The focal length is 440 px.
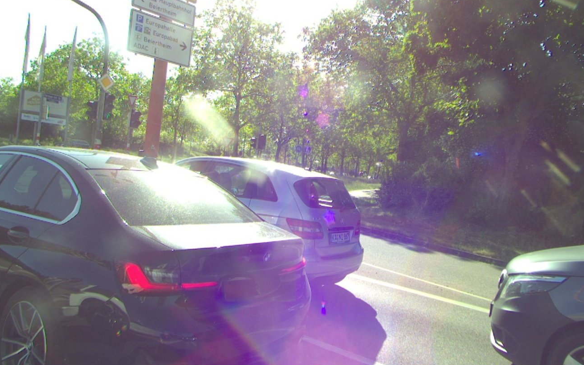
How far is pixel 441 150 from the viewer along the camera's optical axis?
23138 mm

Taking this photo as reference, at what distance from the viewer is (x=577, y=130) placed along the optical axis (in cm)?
1465

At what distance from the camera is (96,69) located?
39177 millimetres

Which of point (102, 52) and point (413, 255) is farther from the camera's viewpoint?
point (102, 52)

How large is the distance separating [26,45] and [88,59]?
712cm

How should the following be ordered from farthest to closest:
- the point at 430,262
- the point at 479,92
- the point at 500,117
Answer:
the point at 500,117 → the point at 479,92 → the point at 430,262

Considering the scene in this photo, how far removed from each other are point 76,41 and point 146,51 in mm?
27330

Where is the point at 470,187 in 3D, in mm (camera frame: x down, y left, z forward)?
(174, -6398, 15615)

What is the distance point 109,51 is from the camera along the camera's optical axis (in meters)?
41.9

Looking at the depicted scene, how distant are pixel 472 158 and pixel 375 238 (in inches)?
312

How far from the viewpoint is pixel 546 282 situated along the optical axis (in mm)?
3545

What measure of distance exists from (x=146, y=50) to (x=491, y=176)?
12.2m

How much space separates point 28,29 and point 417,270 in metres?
35.8

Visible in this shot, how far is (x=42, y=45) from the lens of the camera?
36.8 metres

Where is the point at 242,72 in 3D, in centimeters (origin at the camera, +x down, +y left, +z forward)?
(-773, 356, 3248)

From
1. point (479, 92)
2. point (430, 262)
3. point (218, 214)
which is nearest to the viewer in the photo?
point (218, 214)

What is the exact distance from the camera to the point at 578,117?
581 inches

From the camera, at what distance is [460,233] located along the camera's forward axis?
13.5m

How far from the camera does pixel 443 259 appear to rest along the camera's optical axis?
33.7 feet

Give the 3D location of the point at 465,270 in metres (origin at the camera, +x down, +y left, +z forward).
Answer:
(1.78, -3.66, 9.23)

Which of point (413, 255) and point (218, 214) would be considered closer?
point (218, 214)

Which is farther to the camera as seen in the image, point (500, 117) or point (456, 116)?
point (456, 116)

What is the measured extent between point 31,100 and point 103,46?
9.01 metres
